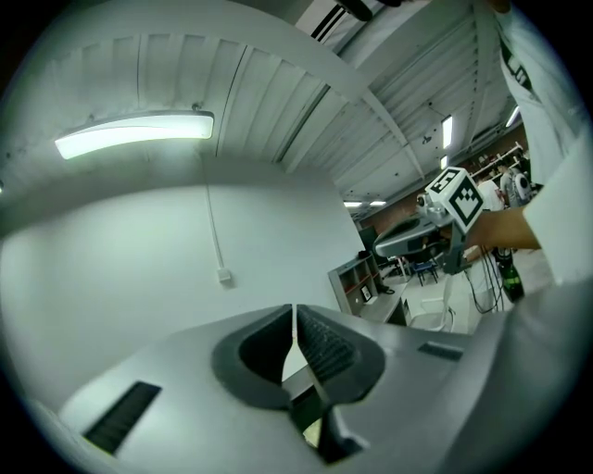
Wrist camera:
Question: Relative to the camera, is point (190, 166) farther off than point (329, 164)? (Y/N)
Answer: N.

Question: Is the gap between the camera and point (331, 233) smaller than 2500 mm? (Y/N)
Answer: Y.

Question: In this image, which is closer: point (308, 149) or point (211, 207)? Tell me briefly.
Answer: Should be point (211, 207).

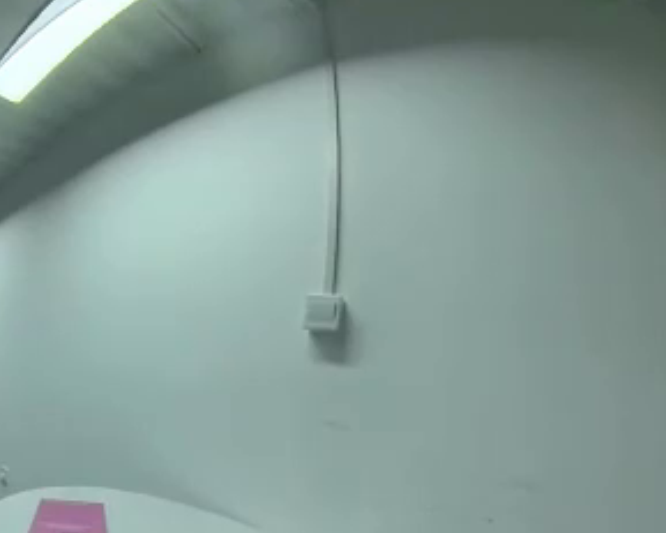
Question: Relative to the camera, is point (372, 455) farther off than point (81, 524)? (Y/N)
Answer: Y.

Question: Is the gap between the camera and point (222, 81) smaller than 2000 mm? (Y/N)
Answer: Y.

